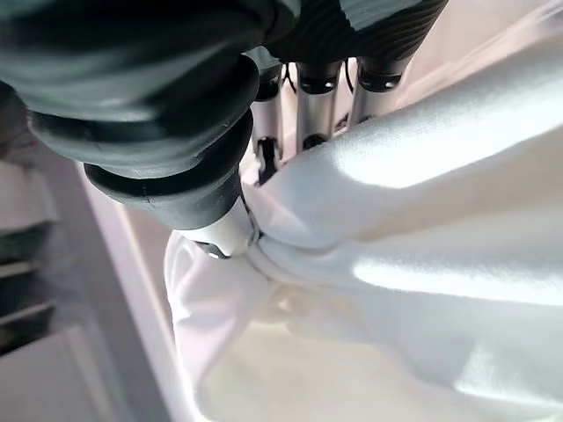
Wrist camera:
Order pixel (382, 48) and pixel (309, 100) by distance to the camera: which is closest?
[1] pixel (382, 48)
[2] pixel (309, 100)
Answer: [1] pixel (382, 48)
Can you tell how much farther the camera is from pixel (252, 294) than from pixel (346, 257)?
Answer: 0.9 inches
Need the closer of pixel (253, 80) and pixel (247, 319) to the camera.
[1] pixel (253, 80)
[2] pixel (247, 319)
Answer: [1] pixel (253, 80)
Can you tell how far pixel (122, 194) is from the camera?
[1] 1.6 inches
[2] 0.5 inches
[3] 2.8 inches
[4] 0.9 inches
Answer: [3] 2.8 inches
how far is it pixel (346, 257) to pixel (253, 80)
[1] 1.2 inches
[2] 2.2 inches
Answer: [2] 2.2 inches
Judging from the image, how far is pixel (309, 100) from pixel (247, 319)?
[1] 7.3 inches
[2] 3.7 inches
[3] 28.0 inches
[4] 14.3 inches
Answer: [2] 3.7 inches
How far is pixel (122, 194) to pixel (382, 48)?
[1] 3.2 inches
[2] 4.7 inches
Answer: [1] 3.2 inches
